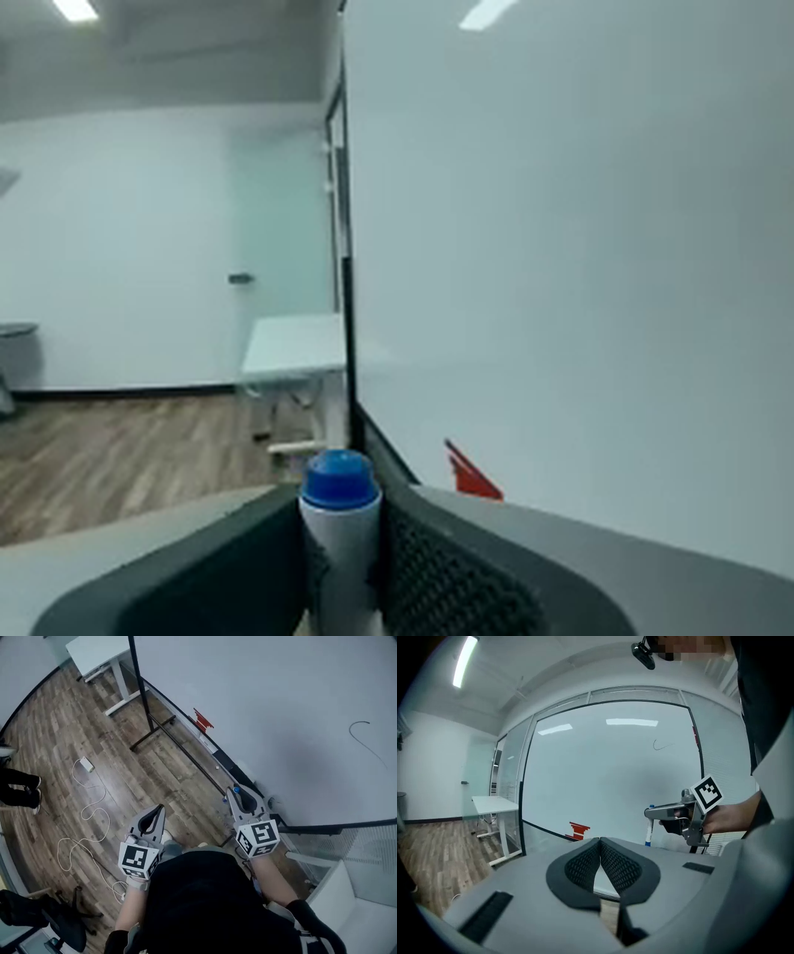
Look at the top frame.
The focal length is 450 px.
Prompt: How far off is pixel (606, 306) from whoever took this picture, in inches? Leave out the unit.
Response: 10.1

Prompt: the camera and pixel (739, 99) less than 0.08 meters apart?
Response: no

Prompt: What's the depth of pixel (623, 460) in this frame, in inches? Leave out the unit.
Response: 9.8

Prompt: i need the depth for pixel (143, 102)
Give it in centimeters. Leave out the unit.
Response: 297.0

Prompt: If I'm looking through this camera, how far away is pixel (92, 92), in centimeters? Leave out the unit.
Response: 284.5

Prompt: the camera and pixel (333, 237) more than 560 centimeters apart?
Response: no

